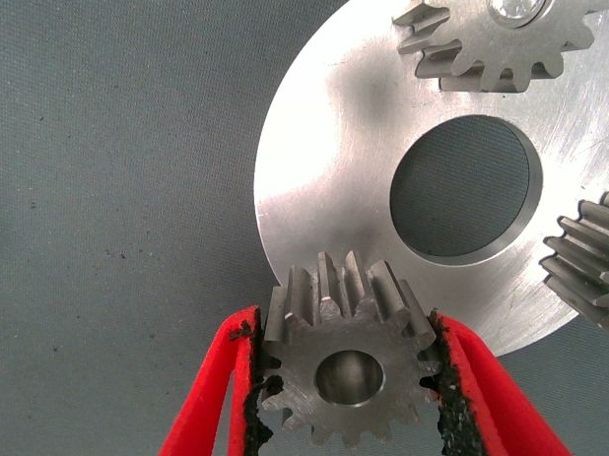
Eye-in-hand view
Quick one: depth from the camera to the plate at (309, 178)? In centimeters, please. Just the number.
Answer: 12.4
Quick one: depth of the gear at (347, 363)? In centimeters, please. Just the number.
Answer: 8.8
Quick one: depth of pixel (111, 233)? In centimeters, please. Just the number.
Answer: 13.5
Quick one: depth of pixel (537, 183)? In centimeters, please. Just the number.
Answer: 13.1
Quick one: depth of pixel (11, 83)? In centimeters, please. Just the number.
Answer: 11.8
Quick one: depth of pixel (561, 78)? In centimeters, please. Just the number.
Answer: 11.6
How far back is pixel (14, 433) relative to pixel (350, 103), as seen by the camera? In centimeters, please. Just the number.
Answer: 4.7
